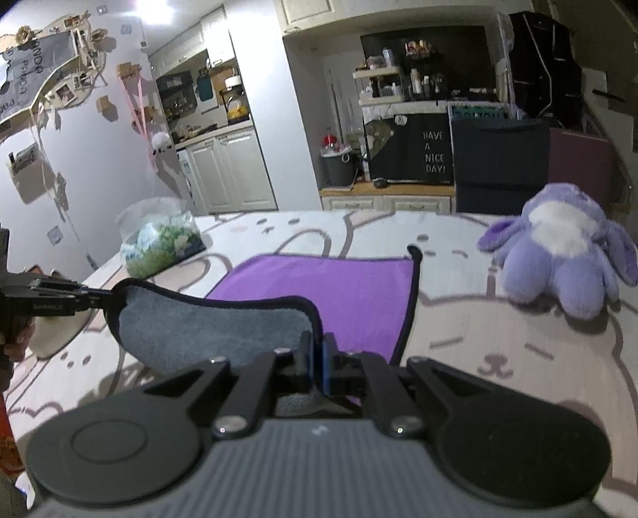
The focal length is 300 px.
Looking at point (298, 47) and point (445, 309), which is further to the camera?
point (298, 47)

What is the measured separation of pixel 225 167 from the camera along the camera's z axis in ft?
8.231

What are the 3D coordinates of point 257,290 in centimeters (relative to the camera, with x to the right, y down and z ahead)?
(-8.6, 2.7, 40.9)

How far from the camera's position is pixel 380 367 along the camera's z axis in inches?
3.41

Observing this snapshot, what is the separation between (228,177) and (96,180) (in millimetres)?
1810

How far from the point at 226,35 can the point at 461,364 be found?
2.584m

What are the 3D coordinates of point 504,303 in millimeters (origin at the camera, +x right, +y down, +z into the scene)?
(212, 37, 291)

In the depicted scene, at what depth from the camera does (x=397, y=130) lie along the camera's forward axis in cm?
180.4

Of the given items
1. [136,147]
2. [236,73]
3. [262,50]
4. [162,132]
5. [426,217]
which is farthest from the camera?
[236,73]

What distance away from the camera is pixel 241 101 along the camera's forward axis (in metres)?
2.270

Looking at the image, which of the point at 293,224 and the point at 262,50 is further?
the point at 262,50

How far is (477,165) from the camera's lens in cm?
91.1

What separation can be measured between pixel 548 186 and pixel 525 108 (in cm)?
151.1

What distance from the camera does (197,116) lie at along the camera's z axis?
282.5 centimetres

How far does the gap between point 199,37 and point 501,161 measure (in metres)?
2.561

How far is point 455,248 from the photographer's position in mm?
397

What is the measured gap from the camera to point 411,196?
193.8 cm
